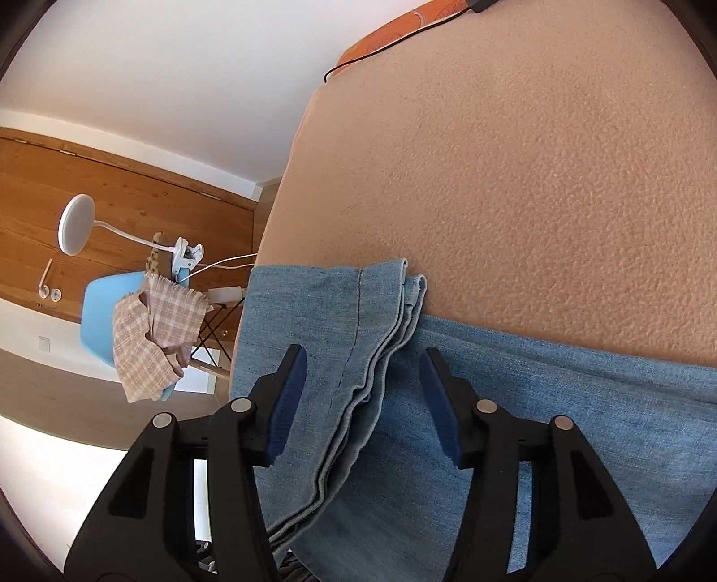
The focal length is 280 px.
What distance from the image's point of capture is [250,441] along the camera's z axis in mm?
62

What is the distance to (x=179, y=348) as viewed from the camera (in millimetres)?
501

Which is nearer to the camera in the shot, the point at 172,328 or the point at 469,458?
the point at 469,458

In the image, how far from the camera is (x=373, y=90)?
0.220 m

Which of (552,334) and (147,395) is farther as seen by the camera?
(147,395)

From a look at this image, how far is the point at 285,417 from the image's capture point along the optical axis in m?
0.082

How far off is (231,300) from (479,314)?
0.700 m

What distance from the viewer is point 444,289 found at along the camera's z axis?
0.405 feet

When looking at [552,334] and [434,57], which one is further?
[434,57]

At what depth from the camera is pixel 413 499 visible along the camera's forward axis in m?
0.097

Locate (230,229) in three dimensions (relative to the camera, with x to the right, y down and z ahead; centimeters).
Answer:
(-63.4, -27.9, 123.1)

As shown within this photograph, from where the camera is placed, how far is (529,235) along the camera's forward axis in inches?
3.86

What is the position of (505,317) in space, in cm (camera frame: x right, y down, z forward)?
(5.8, 1.2, 9.9)

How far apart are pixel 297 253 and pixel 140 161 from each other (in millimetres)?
1291

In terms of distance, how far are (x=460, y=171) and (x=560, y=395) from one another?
0.383 feet

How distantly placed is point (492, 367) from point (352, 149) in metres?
0.200

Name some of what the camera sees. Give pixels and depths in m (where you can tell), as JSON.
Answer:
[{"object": "light blue chair", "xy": [101, 308]}, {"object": "peach cover", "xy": [537, 178], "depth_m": 0.098}, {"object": "checked cloth", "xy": [152, 331], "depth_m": 0.457}, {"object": "pants", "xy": [371, 353]}, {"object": "white lamp", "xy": [75, 226]}]

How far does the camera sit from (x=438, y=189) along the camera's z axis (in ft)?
0.456
